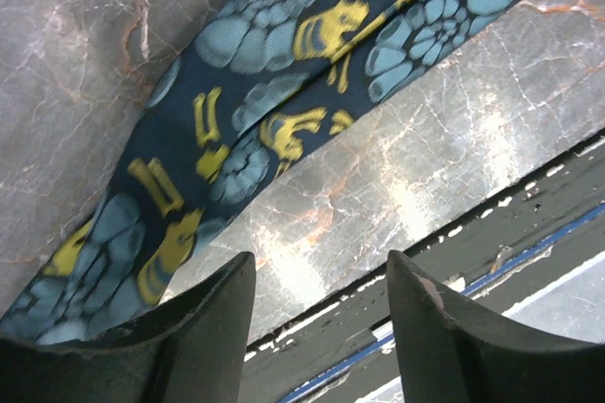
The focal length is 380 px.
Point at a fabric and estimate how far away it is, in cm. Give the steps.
Location: (288, 67)
Edge pixels: (172, 64), (271, 181)
Apparent size = √((271 - 172)² + (181 - 64)²) = 153 px
True size ≈ 5.4 cm
Distance from the camera = focal length · true size / apparent size = 380 · 5.4 / 153 = 13.4 cm
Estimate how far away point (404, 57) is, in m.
0.136
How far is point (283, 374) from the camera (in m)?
0.242
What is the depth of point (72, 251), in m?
0.142
